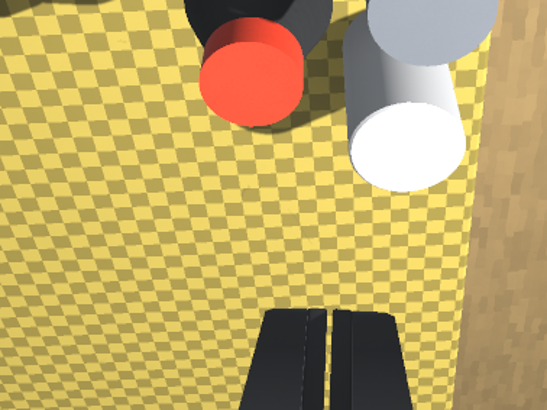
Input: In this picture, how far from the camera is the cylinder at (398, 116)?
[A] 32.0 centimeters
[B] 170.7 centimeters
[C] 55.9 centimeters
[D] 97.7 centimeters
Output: A
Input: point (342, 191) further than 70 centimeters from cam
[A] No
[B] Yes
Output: A
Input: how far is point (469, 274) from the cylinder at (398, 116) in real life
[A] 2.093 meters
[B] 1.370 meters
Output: B
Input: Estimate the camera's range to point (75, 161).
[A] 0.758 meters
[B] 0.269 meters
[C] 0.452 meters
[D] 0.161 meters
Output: C
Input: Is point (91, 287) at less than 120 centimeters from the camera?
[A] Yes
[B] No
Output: A
